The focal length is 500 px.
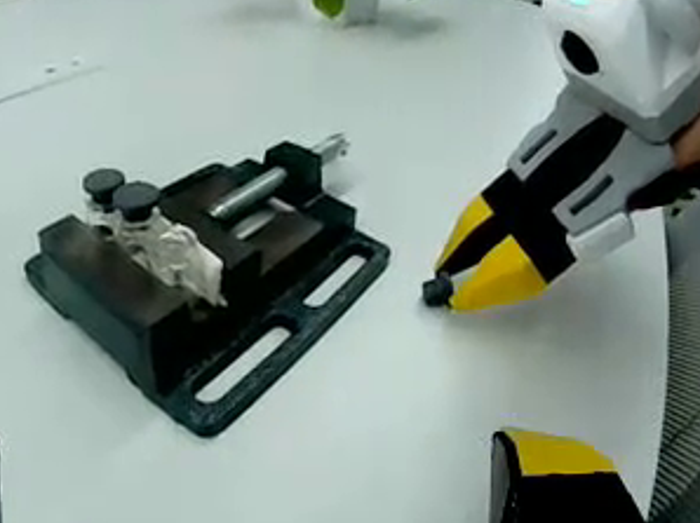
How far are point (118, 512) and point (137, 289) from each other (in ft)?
0.275

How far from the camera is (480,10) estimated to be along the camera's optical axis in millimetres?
1178

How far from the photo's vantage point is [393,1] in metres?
1.014

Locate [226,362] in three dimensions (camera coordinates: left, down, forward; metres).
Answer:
(0.051, 0.044, 0.205)

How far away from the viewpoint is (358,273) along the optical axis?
0.856ft

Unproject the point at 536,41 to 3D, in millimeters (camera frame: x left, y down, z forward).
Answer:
(-432, -463, 966)

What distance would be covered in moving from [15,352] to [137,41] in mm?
504

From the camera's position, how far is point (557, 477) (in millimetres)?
93

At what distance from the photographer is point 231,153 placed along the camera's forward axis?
35.2 cm

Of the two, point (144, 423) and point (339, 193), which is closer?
point (144, 423)

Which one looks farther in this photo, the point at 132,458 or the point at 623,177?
the point at 623,177

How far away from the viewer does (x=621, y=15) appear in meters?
0.170

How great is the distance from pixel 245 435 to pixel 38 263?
0.445 ft

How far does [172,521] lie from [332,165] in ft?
0.887

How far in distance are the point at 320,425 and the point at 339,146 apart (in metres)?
0.181

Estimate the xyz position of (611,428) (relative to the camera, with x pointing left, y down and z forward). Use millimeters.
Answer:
(-137, 83, 218)

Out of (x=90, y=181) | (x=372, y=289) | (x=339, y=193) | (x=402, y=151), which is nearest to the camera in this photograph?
(x=90, y=181)

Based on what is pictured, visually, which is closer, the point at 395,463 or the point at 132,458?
the point at 132,458

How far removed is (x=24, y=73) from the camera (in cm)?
42.9

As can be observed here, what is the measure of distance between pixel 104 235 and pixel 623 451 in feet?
0.864

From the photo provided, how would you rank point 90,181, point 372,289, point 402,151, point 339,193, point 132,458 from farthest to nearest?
1. point 402,151
2. point 339,193
3. point 372,289
4. point 90,181
5. point 132,458

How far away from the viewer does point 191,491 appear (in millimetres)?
160

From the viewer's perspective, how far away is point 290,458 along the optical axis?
18.0cm
